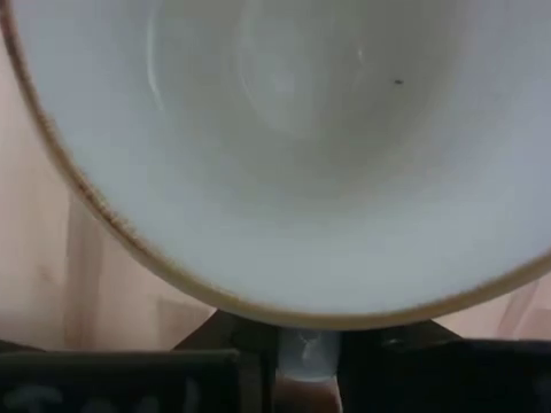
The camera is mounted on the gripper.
When pixel <262, 293> and pixel <70, 260> are compared by camera distance, the farther is pixel <70, 260>.
From the viewpoint of this photo, pixel <206, 326> is 0.07 m away.
From the viewpoint of this photo, pixel <146, 335> is 0.22 m away.
The range from the camera to pixel <134, 297> is 0.21 m.
Going straight from pixel <262, 293> to pixel <206, 326> covers 0.01 m.
